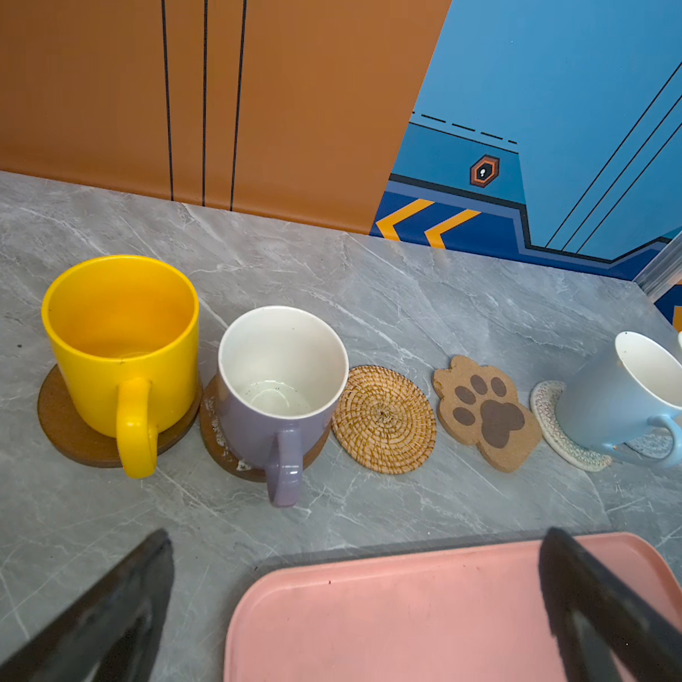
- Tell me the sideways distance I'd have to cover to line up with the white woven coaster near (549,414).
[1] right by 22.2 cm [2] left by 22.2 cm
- [1] right by 22.2 cm
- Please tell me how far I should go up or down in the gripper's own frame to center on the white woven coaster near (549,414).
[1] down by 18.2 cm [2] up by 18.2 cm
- [1] down by 18.2 cm
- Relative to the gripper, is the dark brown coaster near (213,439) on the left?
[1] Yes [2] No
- [1] Yes
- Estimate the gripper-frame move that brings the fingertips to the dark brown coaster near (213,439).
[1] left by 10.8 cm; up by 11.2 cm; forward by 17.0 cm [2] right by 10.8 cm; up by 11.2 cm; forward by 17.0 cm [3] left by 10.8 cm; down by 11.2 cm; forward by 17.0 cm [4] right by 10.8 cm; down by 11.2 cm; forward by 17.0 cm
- [3] left by 10.8 cm; down by 11.2 cm; forward by 17.0 cm
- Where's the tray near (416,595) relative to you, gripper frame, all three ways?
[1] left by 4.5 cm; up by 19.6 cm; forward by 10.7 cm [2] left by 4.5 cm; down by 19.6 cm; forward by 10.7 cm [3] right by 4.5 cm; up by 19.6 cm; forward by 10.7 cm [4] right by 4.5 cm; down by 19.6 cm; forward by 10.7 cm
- [4] right by 4.5 cm; down by 19.6 cm; forward by 10.7 cm
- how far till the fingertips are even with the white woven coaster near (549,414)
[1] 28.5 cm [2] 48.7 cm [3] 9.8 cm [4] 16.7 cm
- [1] 28.5 cm
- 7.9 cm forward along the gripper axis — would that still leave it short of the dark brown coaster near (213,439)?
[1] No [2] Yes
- [2] Yes
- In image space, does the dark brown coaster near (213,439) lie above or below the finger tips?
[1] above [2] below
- [1] above
